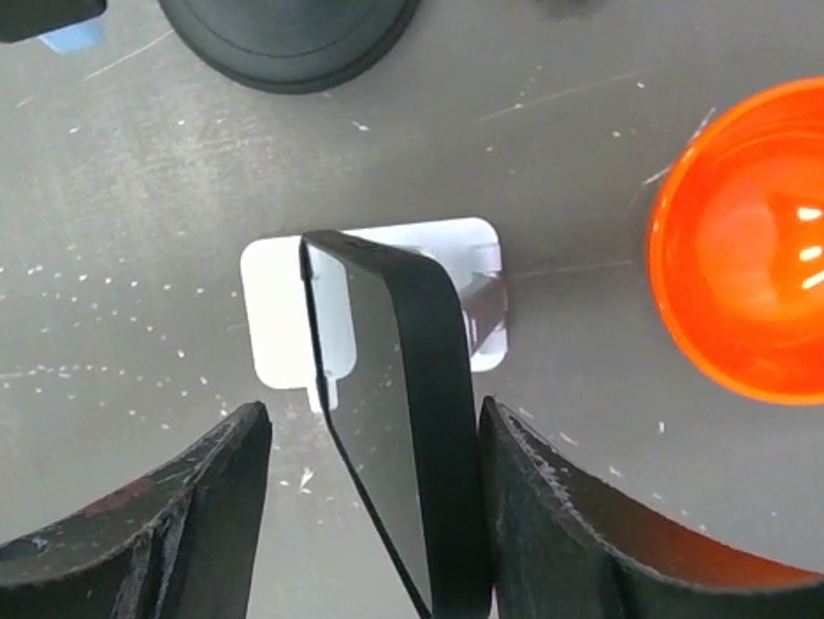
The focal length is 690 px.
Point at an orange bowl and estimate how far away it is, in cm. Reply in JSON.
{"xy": [803, 222], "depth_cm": 25.9}
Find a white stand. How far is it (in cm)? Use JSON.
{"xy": [464, 245], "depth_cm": 29.5}
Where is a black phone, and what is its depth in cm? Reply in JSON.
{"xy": [382, 303], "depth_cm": 13.9}
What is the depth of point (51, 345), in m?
0.316
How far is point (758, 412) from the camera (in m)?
0.305
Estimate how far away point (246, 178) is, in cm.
29.6
